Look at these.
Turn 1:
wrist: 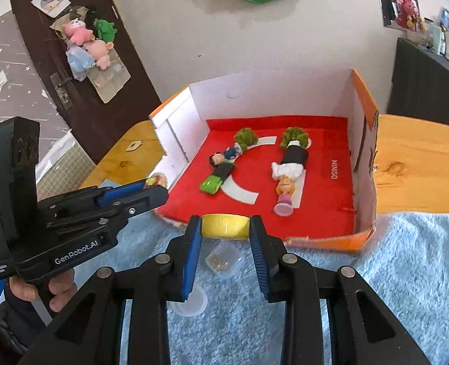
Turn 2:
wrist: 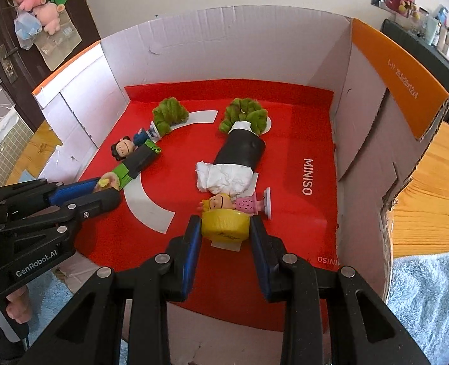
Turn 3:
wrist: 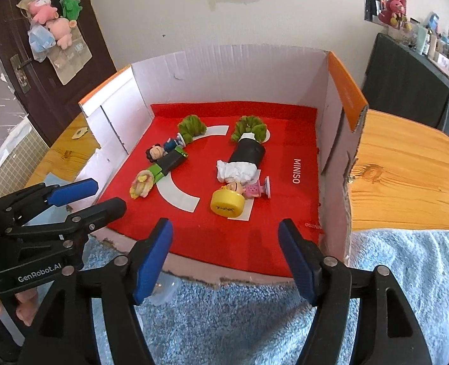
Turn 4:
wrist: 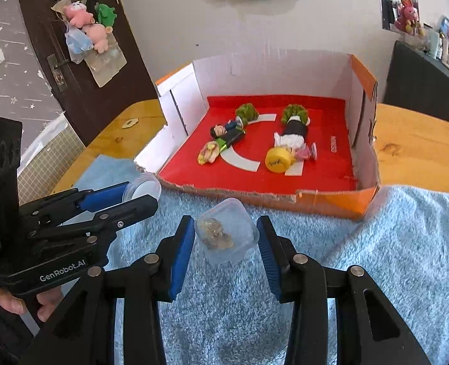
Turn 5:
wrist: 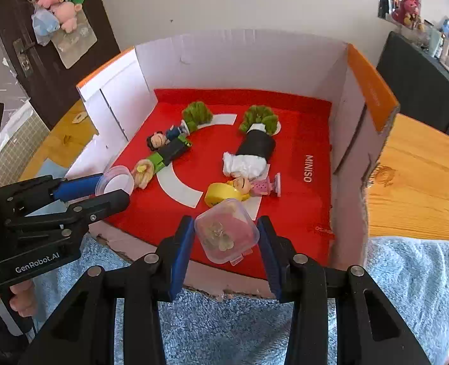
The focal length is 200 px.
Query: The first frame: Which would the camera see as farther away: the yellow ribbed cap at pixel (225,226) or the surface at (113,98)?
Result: surface at (113,98)
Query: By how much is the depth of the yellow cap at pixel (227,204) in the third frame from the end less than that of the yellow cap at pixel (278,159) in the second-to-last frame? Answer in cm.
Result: 4.4
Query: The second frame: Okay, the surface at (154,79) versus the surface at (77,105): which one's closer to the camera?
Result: surface at (77,105)
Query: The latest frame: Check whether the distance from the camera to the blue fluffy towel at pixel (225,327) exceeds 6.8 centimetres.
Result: Yep
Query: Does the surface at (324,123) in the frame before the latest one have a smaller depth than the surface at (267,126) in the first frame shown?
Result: Yep
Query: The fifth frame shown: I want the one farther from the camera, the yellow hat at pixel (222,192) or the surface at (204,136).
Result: surface at (204,136)
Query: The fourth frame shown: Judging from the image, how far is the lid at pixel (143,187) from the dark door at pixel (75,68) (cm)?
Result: 125.5
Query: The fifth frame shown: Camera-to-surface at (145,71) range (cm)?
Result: 23.7
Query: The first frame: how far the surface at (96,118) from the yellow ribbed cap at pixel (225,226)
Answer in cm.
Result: 133.6
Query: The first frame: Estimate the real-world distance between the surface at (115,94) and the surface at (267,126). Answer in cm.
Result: 129.3
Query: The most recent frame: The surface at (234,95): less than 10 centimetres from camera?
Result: Nope
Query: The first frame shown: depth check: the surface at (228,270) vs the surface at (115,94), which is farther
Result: surface at (115,94)
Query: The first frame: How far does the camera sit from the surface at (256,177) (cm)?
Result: 26.4
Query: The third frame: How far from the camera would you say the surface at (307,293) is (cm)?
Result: 6.8
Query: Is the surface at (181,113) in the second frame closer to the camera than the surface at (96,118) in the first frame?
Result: Yep
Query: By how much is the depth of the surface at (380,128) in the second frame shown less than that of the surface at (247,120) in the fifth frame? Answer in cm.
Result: 12.8
